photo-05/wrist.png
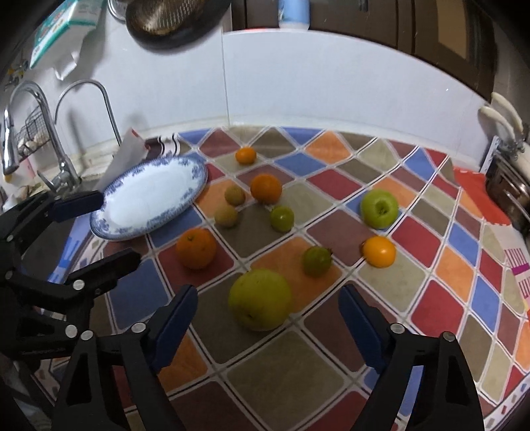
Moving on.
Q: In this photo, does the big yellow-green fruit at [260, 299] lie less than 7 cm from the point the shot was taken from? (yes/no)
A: no
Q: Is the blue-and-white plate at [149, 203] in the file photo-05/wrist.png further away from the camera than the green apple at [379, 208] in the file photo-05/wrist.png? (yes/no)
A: yes
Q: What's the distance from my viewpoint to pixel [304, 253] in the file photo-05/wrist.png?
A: roughly 19.1 cm
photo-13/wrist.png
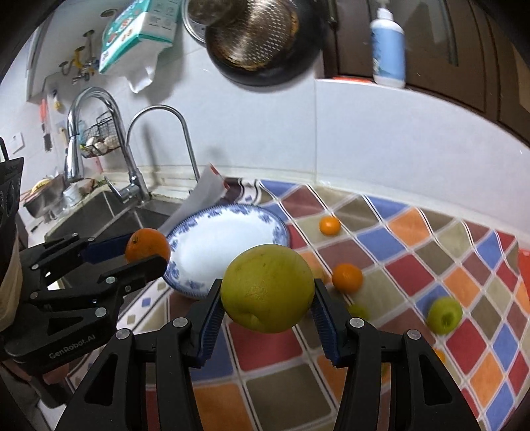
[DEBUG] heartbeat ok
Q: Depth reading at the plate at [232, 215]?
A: roughly 39.0 cm
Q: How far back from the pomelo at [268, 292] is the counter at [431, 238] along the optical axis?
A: roughly 20.4 cm
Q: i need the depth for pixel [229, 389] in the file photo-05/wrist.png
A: roughly 11.9 cm
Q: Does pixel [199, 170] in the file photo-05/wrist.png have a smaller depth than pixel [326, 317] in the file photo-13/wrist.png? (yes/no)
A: no
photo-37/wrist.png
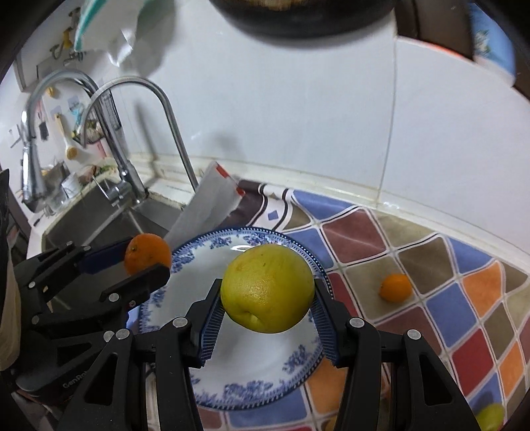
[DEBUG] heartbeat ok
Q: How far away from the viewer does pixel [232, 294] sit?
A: roughly 9.3 cm
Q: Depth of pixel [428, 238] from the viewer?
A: roughly 18.7 cm
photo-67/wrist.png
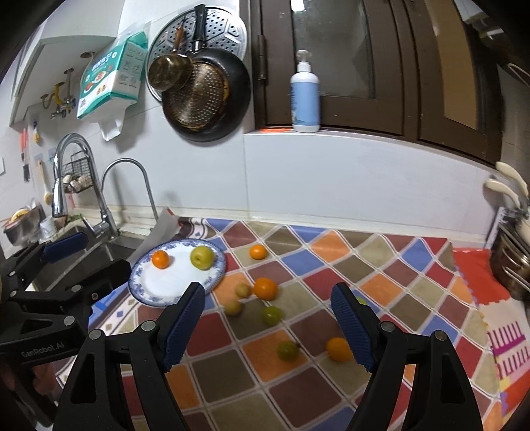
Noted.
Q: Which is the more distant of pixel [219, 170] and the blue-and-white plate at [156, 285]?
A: pixel [219, 170]
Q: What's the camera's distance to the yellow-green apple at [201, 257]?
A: roughly 38.0 cm
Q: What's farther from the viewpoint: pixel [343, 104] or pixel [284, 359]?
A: pixel [343, 104]
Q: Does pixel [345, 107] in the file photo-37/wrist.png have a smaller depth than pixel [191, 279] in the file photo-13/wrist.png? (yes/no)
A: yes
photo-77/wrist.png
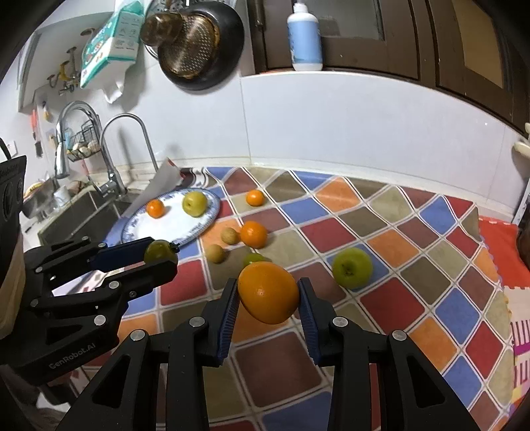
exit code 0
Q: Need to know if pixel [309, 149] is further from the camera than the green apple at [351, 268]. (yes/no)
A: yes
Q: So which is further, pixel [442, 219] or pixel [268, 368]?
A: pixel [442, 219]
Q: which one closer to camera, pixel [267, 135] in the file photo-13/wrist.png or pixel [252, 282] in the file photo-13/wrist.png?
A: pixel [252, 282] in the file photo-13/wrist.png
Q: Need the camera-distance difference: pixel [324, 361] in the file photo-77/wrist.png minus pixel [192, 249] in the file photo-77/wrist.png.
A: roughly -24.6 cm
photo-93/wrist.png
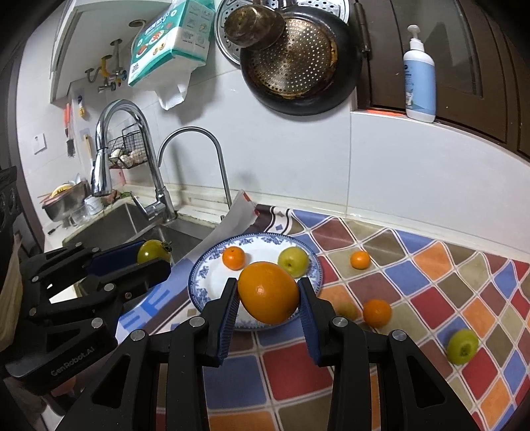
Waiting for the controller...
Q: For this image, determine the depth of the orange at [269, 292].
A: roughly 10.0 cm
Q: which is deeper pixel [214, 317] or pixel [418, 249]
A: pixel [418, 249]
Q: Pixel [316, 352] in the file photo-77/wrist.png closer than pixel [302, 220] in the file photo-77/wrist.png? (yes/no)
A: yes
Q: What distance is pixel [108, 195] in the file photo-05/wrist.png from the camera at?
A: roughly 28.8 cm
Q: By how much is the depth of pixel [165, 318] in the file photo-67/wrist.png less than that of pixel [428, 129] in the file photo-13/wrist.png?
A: 15.8 cm
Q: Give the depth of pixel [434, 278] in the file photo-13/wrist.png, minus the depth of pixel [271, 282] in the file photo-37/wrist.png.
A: 13.9 cm
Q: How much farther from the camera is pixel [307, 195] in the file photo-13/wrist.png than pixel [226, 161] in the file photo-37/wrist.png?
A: 5.5 cm
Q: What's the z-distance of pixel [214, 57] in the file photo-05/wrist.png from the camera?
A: roughly 27.6 cm
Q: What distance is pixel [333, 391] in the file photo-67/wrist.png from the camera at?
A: roughly 18.3 cm
